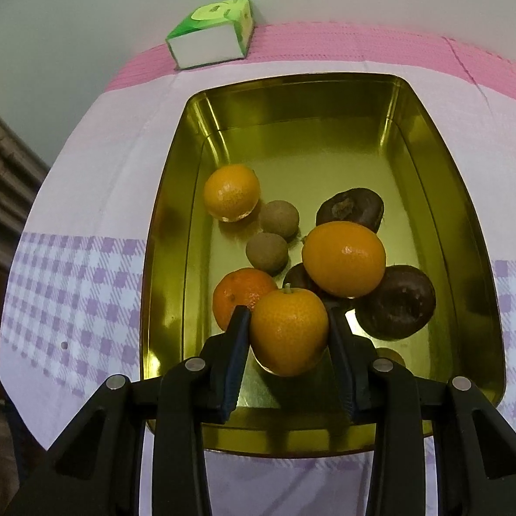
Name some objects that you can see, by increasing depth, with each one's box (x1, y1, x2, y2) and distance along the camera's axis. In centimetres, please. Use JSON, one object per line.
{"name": "dark brown round fruit", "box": [355, 265, 436, 341], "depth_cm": 12.2}
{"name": "dark brown round fruit", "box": [282, 263, 353, 310], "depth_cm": 13.6}
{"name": "small brown round fruit", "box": [376, 347, 405, 366], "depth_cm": 13.8}
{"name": "dark brown round fruit", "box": [316, 188, 384, 233], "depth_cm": 14.0}
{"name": "small brown round fruit", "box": [246, 232, 288, 275], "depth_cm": 14.9}
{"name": "small brown round fruit", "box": [259, 200, 300, 240], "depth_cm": 15.6}
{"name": "gold metal tray", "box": [141, 73, 505, 457], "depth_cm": 20.3}

